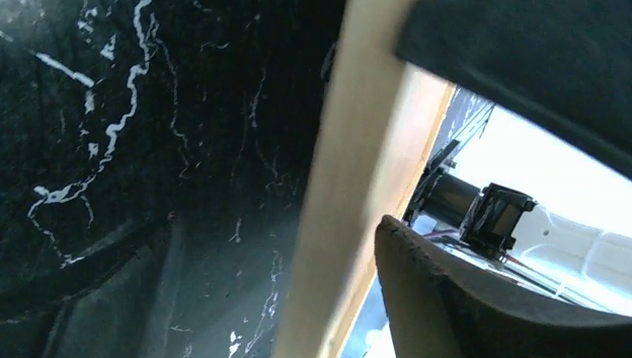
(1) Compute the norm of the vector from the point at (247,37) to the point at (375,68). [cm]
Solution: 8.2 cm
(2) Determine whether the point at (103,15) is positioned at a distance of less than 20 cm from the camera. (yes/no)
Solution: yes
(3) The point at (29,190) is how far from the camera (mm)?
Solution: 110 mm
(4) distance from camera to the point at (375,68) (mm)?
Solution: 89 mm
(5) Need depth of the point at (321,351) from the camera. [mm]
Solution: 136 mm
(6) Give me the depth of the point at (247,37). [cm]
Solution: 15.6 cm
